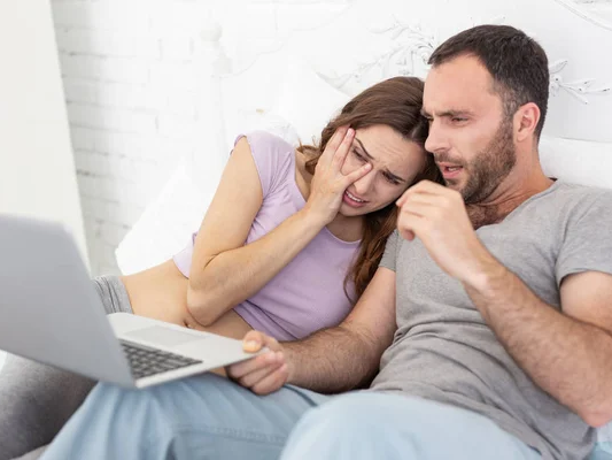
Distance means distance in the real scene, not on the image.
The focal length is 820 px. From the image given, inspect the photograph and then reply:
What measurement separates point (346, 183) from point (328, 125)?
20 cm

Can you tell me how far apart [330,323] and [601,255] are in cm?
57

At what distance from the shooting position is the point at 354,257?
5.33 feet

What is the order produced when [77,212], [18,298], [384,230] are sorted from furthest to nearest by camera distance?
[77,212], [384,230], [18,298]

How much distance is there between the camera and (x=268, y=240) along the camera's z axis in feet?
4.95

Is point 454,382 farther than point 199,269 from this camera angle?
No

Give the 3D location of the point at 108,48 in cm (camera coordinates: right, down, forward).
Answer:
(-68, -63, 284)

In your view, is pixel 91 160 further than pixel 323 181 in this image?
Yes

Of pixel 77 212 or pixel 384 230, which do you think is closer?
pixel 384 230

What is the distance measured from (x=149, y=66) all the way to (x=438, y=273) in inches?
63.6

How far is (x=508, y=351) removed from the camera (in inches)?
45.6

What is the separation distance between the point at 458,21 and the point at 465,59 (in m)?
0.36

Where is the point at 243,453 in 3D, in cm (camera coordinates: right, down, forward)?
(-9, 32, 117)

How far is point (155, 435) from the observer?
3.65 feet

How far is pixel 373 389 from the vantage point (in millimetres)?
1303

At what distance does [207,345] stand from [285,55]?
107 cm

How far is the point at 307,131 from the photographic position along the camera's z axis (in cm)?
187

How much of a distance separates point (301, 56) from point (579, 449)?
47.2 inches

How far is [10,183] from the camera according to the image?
2.72 metres

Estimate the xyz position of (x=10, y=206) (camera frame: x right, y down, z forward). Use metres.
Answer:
(-0.98, -0.08, 2.72)

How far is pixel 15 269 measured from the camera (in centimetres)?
107

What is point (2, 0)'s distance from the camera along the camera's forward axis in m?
2.60

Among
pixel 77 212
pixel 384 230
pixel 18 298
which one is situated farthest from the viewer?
pixel 77 212
